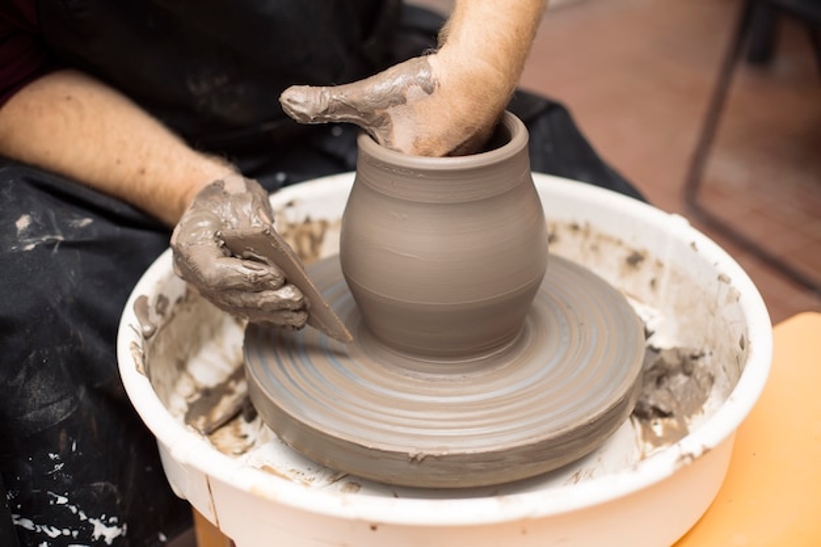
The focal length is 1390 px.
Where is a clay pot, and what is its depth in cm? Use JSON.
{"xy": [445, 247], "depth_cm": 100.1}
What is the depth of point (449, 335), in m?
1.033
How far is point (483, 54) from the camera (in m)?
1.073
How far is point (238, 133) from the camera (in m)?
1.316
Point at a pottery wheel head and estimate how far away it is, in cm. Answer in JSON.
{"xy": [454, 395], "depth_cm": 103.3}
